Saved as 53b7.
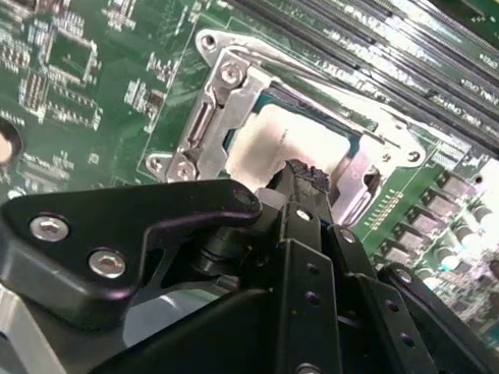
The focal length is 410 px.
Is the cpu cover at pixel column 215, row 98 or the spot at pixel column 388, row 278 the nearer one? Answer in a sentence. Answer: Comparing how far the cpu cover at pixel column 215, row 98 and the spot at pixel column 388, row 278 are from the camera, the nearer is the spot at pixel column 388, row 278.
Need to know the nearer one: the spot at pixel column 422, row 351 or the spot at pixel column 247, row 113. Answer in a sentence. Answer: The spot at pixel column 422, row 351 and the spot at pixel column 247, row 113 differ in depth, and the closer of them is the spot at pixel column 422, row 351.
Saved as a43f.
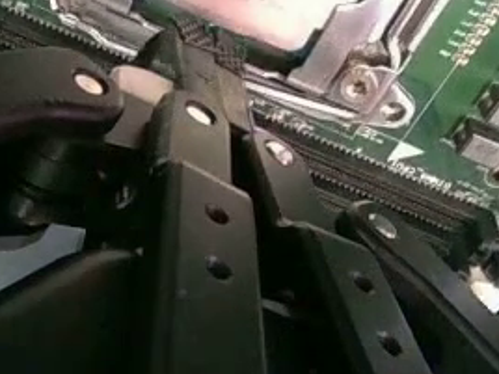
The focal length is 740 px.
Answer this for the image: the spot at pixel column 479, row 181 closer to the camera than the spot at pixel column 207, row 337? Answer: No
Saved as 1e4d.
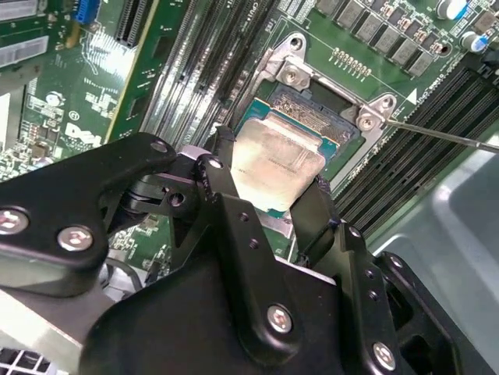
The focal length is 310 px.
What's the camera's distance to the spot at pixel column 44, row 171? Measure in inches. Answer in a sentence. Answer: The spot at pixel column 44, row 171 appears at a camera distance of 2.8 inches.
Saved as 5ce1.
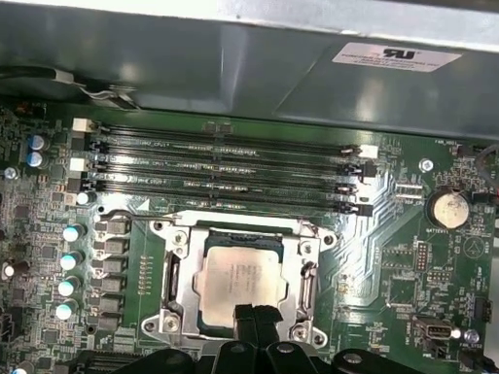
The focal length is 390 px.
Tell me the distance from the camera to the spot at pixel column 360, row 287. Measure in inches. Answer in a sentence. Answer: The spot at pixel column 360, row 287 has a depth from the camera of 8.7 inches.
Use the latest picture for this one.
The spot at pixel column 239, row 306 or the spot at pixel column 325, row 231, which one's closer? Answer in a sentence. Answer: Between the spot at pixel column 325, row 231 and the spot at pixel column 239, row 306, the lens is nearest to the spot at pixel column 239, row 306.
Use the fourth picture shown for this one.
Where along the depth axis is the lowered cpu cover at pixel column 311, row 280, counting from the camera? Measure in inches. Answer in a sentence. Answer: The lowered cpu cover at pixel column 311, row 280 appears at a camera distance of 8.3 inches.
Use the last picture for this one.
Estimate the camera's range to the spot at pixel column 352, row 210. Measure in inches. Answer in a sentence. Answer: Relative to the camera, the spot at pixel column 352, row 210 sits at a depth of 8.1 inches.
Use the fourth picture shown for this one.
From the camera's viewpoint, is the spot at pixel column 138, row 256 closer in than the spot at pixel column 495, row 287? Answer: Yes
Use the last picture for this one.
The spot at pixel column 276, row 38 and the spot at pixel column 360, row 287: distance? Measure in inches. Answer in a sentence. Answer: The segment joining the spot at pixel column 276, row 38 and the spot at pixel column 360, row 287 has a length of 6.5 inches.
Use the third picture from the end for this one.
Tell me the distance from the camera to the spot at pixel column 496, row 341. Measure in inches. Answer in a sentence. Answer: The spot at pixel column 496, row 341 sits 4.3 inches from the camera.
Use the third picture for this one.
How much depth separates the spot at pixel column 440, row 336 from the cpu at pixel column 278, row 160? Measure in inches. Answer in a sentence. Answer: Depth-wise, the cpu at pixel column 278, row 160 exceeds the spot at pixel column 440, row 336 by 2.1 inches.
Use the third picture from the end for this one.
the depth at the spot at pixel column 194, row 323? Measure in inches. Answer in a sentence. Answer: The distance between the lens and the spot at pixel column 194, row 323 is 2.9 inches.
